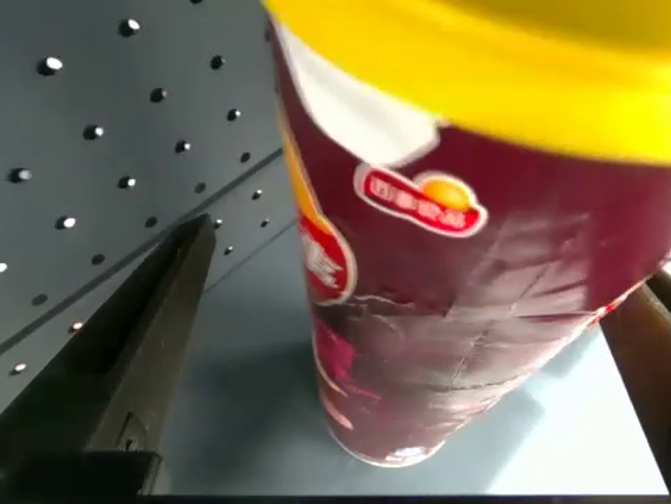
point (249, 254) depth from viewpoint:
24.3 cm
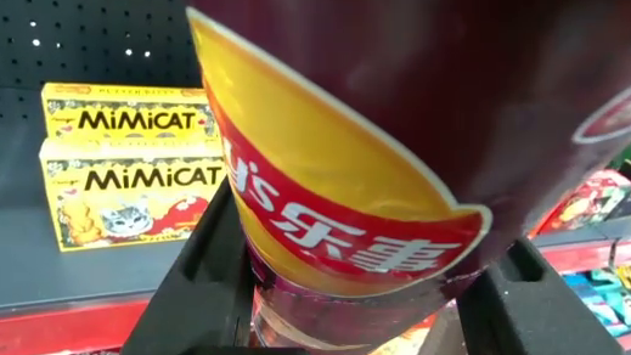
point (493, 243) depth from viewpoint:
6.2 cm
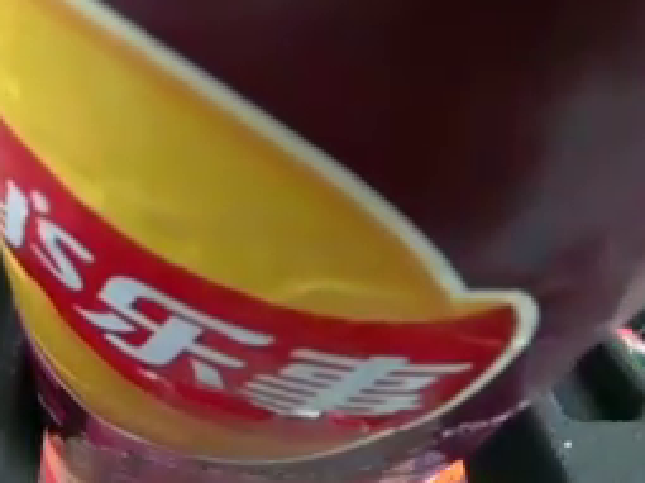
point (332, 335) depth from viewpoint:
5.9 cm
